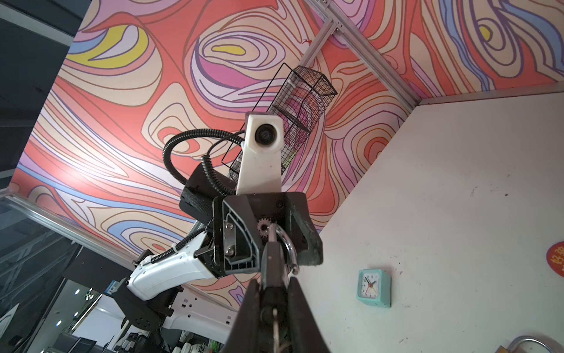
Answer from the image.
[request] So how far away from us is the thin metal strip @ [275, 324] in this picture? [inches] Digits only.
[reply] 2.6
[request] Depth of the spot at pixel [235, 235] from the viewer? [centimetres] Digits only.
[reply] 17.8
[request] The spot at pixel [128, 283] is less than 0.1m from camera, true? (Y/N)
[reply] N
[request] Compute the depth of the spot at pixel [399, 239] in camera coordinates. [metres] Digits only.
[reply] 0.449
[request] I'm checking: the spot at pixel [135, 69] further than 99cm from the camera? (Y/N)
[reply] N
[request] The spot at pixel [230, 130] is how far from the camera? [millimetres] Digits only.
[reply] 665
